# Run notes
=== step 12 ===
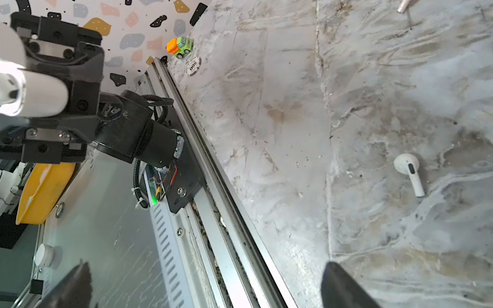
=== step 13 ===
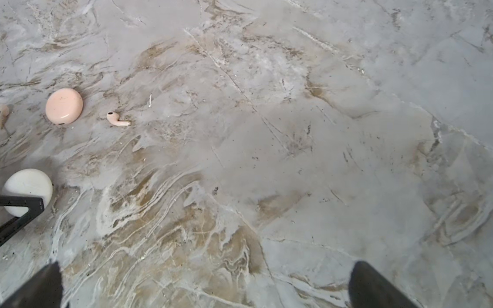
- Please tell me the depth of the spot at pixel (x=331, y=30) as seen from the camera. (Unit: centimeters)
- 40.4 centimeters
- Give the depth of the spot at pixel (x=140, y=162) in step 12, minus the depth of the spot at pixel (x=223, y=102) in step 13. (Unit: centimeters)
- 15.7 centimeters
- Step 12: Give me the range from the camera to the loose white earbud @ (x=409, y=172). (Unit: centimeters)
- 25.1 centimeters
